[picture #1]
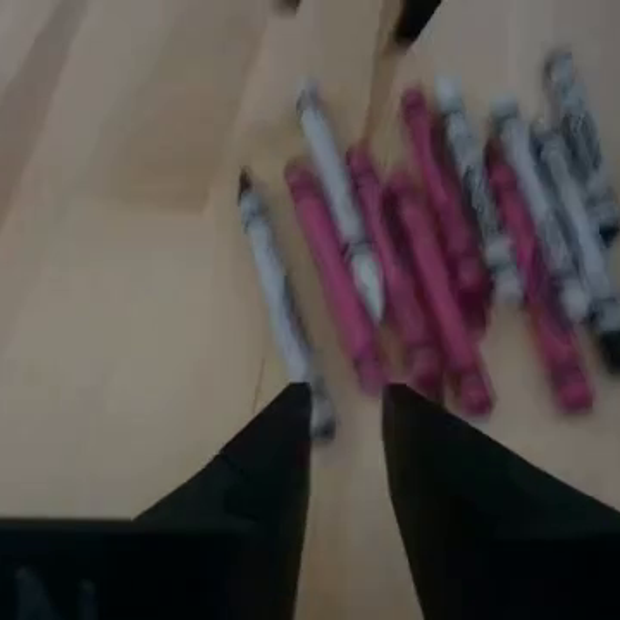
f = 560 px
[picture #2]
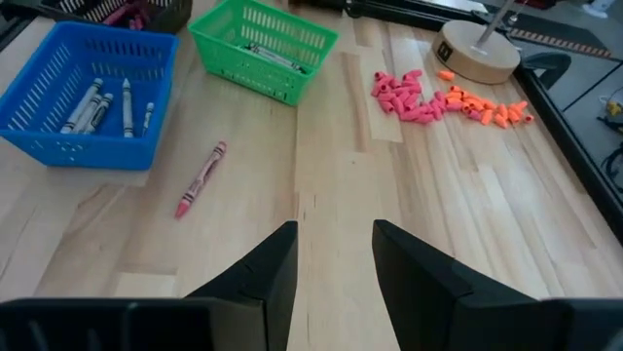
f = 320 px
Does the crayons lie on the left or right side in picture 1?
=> Right.
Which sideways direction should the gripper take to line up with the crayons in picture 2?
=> Left.
